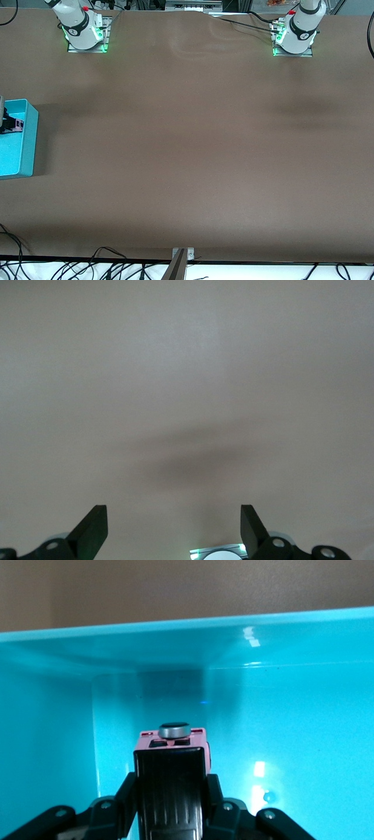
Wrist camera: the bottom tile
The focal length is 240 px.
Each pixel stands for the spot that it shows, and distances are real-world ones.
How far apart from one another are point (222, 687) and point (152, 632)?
10.3cm

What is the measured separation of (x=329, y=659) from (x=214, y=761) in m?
0.121

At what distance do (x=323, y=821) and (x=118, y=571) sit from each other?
272 millimetres

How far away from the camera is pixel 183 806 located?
0.139 m

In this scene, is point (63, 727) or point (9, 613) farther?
point (9, 613)

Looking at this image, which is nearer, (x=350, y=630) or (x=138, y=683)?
(x=350, y=630)

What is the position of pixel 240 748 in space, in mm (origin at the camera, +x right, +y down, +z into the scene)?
(45, 41, 195)

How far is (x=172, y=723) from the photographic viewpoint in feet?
0.521

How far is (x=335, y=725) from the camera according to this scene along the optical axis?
0.609ft

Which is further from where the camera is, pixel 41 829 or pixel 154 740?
pixel 154 740

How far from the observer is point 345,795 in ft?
0.614

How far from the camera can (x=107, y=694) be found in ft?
0.673

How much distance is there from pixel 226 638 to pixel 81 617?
150 millimetres

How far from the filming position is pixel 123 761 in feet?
0.677

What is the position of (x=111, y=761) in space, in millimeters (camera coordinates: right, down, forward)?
(-67, 55, 208)

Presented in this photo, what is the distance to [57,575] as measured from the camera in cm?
20.7

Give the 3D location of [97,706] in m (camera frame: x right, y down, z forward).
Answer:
(-0.079, 0.006, 0.206)

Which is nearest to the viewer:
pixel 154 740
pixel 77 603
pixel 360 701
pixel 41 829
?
pixel 41 829

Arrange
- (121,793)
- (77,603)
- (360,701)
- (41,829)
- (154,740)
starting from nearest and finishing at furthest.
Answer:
(41,829)
(121,793)
(154,740)
(360,701)
(77,603)

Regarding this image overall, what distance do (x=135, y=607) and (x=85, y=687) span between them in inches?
3.16

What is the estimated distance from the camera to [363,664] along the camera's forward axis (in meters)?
0.181

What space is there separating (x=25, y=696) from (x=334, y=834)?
0.821ft

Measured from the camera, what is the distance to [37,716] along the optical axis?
148mm
